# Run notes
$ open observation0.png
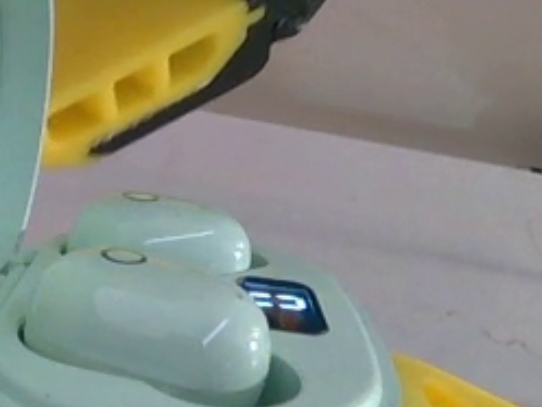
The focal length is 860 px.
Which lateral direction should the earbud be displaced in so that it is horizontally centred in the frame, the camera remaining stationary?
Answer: right
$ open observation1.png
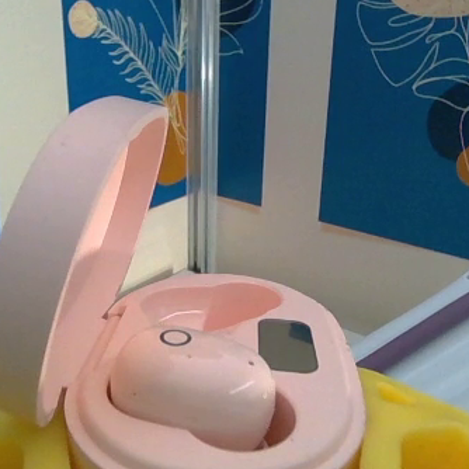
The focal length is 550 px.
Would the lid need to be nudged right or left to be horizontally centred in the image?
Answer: right
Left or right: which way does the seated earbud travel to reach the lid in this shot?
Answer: left
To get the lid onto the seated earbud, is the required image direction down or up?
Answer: down
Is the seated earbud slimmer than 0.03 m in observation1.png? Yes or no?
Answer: yes
